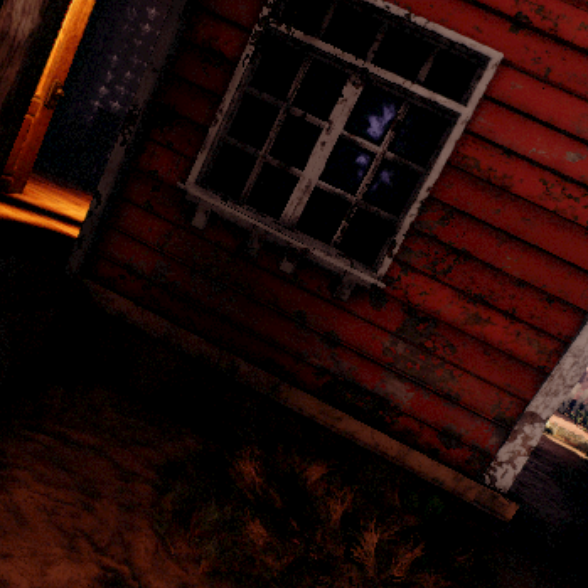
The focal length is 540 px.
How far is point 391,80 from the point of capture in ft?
11.1

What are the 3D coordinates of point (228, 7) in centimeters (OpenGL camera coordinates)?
(-43, 178, -344)

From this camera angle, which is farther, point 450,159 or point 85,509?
point 450,159

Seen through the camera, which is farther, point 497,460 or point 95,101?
point 95,101

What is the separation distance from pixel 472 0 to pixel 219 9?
1.50 meters

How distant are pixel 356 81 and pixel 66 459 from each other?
2816 millimetres

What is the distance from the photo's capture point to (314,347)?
361 cm

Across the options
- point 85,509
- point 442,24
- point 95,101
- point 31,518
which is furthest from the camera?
point 95,101

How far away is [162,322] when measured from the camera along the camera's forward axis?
3.56 metres

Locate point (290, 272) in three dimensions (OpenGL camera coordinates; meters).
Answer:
(-0.04, 0.13, -3.54)

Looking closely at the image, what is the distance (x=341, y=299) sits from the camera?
11.6ft

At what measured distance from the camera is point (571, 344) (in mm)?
3458

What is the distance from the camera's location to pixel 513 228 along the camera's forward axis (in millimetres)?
3442

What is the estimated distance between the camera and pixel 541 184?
3.42 meters

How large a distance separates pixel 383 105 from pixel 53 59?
7.46 m

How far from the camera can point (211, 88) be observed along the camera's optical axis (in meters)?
3.49

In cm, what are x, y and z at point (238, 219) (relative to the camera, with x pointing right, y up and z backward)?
(-38, 47, -351)

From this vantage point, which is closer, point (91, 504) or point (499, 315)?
point (91, 504)

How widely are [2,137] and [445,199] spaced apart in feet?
8.33

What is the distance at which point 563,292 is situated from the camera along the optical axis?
345 centimetres

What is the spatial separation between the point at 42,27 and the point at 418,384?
286 centimetres

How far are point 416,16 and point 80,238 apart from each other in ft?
8.18

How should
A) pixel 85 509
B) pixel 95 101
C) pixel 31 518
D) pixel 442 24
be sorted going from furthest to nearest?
pixel 95 101 > pixel 442 24 > pixel 85 509 > pixel 31 518
